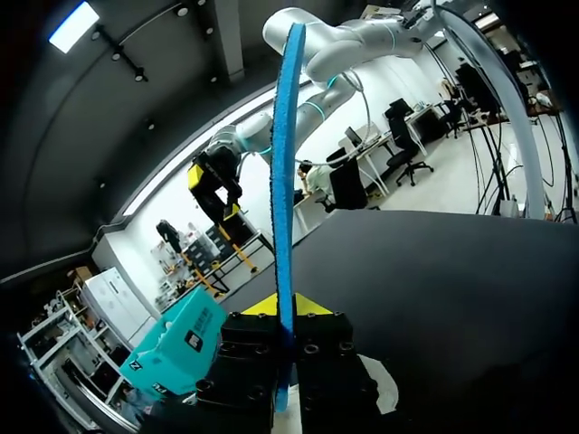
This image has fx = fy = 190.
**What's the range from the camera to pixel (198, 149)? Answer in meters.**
Approx. 2.93 m

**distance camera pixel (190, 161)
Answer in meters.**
Approx. 3.00 m

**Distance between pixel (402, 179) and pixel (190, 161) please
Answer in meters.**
Approx. 3.71 m

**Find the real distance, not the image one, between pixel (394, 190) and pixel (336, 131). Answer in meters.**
Approx. 1.50 m

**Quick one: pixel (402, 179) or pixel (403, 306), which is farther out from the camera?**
Pixel (402, 179)

